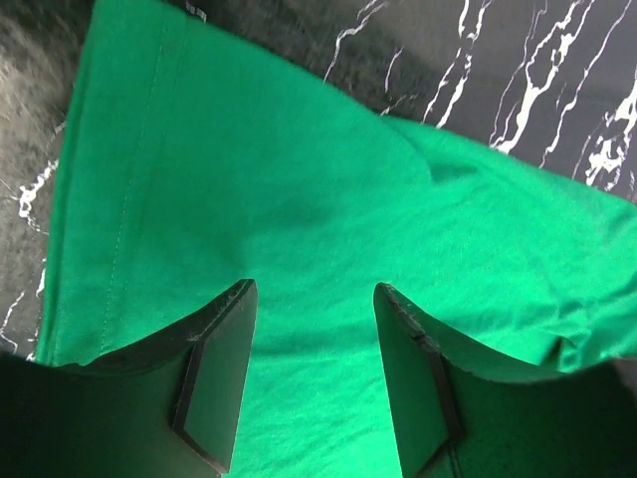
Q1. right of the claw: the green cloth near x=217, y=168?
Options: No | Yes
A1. No

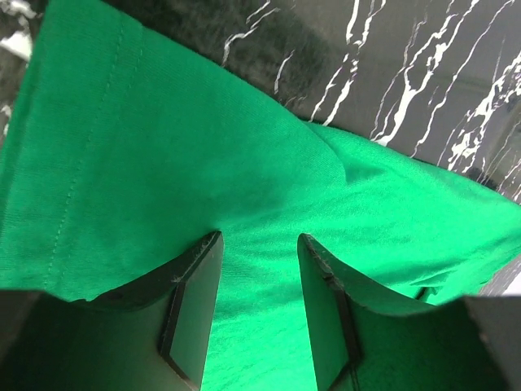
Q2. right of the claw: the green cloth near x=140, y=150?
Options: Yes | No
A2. No

